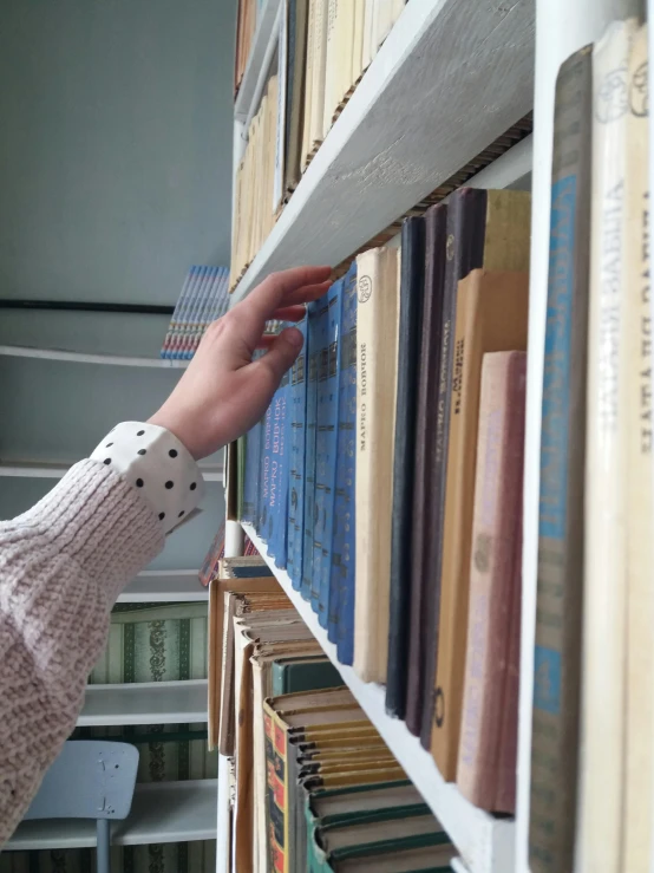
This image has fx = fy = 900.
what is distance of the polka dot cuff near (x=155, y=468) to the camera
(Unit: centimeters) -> 60.3
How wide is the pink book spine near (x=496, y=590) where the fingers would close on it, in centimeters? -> 1.7
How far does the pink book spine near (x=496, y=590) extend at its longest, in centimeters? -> 17.0
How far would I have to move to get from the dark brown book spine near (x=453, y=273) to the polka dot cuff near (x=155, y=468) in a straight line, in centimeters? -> 30.0
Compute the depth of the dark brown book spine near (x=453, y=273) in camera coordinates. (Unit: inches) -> 14.6
